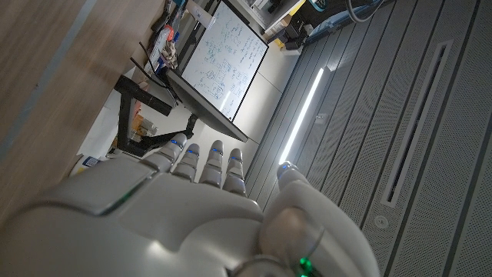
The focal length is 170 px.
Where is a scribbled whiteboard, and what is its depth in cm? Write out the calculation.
Location: (229, 52)
Edges: (198, 45), (254, 75)
Apparent size = √((254 - 198)² + (75 - 45)²) = 64 px
True size ≈ 77.9 cm
Distance = focal length × true size / apparent size = 170 × 77.9 / 64 = 206.9 cm
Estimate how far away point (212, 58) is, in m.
2.067
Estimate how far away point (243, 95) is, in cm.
229.0
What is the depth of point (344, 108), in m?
1.805
